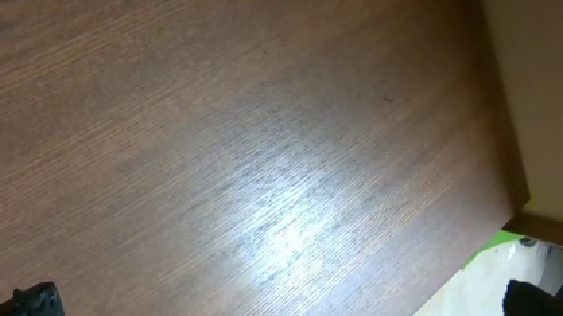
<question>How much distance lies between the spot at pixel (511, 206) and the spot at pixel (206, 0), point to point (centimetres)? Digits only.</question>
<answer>39.6</answer>
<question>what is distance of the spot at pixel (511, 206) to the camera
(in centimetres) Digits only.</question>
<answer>48.7</answer>
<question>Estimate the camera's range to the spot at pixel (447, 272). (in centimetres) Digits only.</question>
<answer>44.9</answer>
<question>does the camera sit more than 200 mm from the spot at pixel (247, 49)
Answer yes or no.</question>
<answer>Yes.</answer>
